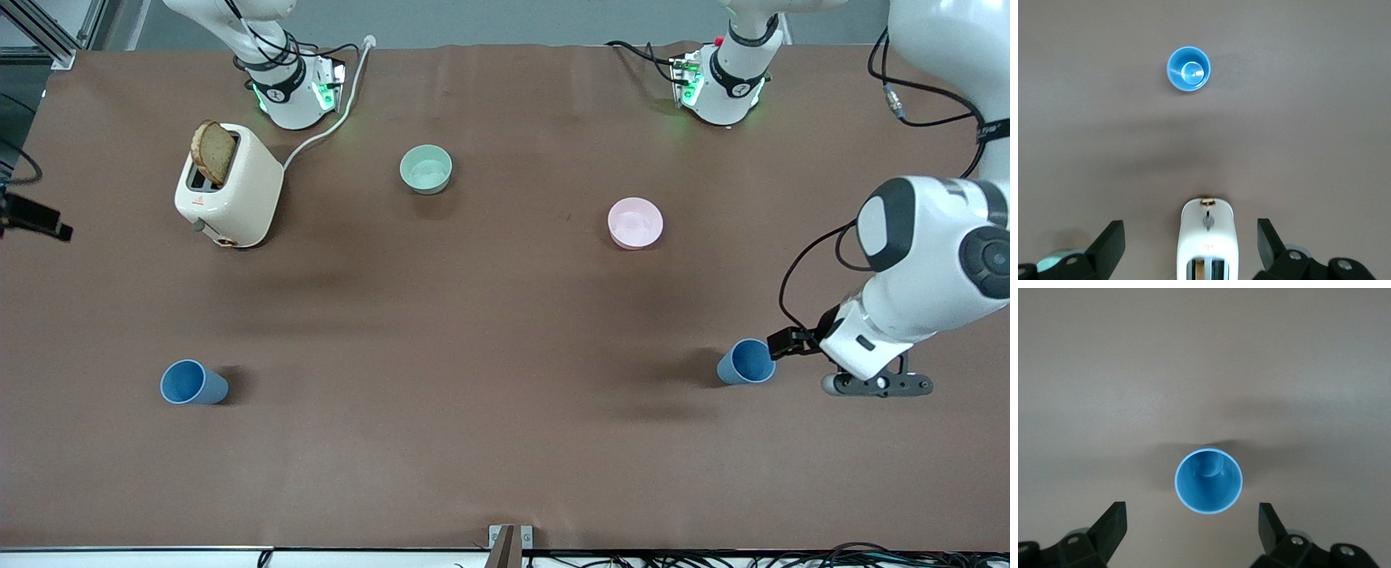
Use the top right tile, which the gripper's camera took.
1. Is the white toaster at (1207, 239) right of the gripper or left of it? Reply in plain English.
The white toaster at (1207, 239) is positioned to the gripper's right.
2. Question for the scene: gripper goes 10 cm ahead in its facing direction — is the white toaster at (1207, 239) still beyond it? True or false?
true
